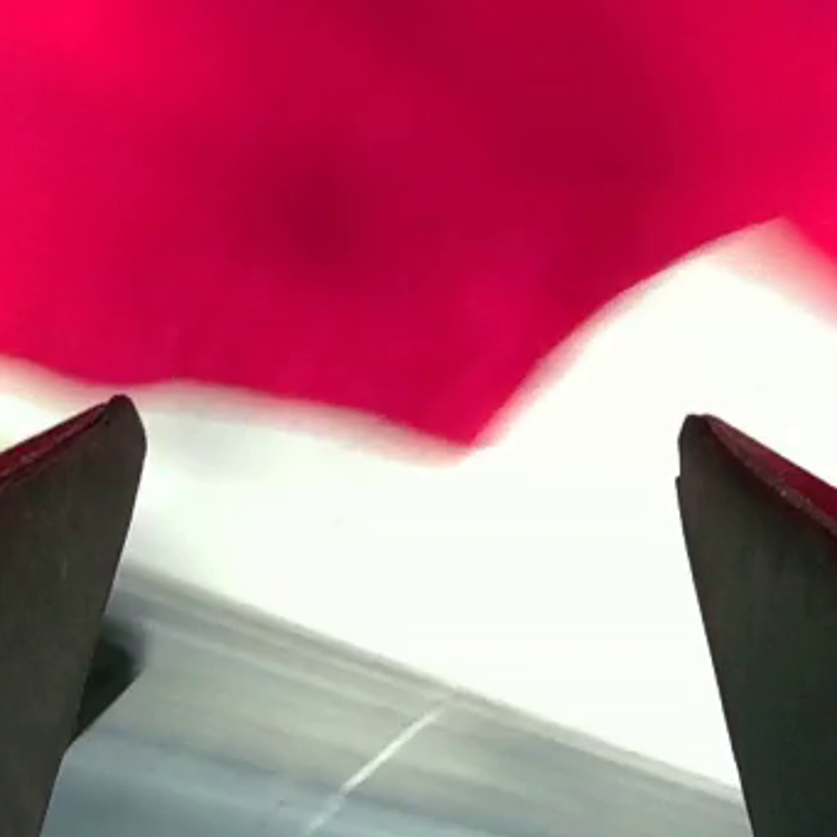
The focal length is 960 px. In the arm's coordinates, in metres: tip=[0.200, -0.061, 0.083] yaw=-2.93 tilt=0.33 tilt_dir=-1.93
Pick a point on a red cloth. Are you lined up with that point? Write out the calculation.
Red cloth: pixel (290, 57)
Going straight down, the gripper lands at: (356, 200)
Offset right in the image ≈ -0.012 m
Offset up in the image ≈ 0.032 m
Image right, in the arm's axes = (cos(yaw), sin(yaw)) = (cos(-2.93), sin(-2.93)) = (-0.978, -0.210)
Image up, in the arm's axes = (-sin(yaw), cos(yaw)) = (0.210, -0.978)
Move = offset right × image right + offset up × image up = -0.012 × (-0.978, -0.210) + 0.032 × (0.210, -0.978) = (0.018, -0.029) m
Target = tip + move = (0.200, -0.061) + (0.018, -0.029) = (0.218, -0.090) m
Distance to move = √(0.018² + (-0.029)²) = 0.034 m
Lined up (within 0.02 m)? 0.034 ≥ 0.02, so no
